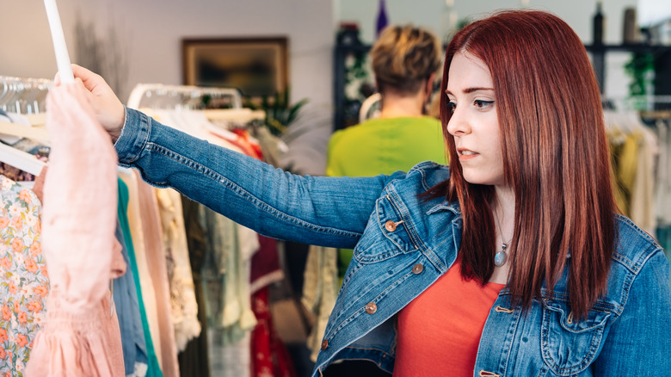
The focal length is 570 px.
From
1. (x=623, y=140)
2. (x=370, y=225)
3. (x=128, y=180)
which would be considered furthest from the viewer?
(x=623, y=140)

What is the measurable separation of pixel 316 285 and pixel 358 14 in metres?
3.07

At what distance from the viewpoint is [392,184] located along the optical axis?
1.25 m

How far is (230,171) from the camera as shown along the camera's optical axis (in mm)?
1056

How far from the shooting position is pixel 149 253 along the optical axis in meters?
1.67

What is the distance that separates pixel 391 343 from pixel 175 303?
2.66ft

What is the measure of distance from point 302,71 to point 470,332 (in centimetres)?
404

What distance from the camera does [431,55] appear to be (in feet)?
7.18

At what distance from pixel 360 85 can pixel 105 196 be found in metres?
4.36

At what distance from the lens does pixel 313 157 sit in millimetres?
5059

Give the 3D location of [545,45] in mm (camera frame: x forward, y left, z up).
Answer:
(1043, -383, 261)

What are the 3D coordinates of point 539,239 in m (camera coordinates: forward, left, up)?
(1.08, -0.39, -0.10)

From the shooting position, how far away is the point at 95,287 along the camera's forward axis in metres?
0.68

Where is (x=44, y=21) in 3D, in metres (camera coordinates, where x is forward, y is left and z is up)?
(1.95, 0.99, 0.57)

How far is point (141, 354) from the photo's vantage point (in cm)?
140

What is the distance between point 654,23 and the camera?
4.89m

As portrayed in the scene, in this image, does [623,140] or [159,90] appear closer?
[159,90]

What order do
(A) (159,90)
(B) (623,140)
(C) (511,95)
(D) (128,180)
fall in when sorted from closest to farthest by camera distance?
1. (C) (511,95)
2. (D) (128,180)
3. (A) (159,90)
4. (B) (623,140)

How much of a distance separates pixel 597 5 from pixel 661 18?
2.01ft

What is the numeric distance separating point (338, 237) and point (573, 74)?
0.57m

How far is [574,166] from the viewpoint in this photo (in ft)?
3.48

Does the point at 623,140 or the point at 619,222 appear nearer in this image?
the point at 619,222

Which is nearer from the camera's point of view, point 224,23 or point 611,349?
point 611,349
